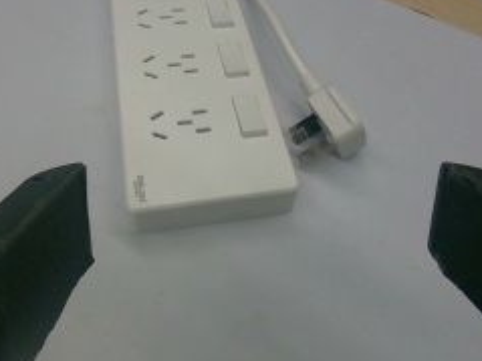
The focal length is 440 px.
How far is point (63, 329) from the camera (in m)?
0.20
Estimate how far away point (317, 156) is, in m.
0.26
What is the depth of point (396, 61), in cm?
31.0
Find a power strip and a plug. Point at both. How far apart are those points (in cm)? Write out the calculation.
Power strip: pixel (208, 170), depth ≈ 22.0 cm
Plug: pixel (331, 128), depth ≈ 23.2 cm
Gap in the image plane ≈ 6.8 cm
Depth gap = 23.2 - 22.0 = 1.2 cm
Total distance = sqrt(gap in the image plane^2 + depth gap^2) = sqrt(6.8^2 + 1.2^2) = 6.9 cm
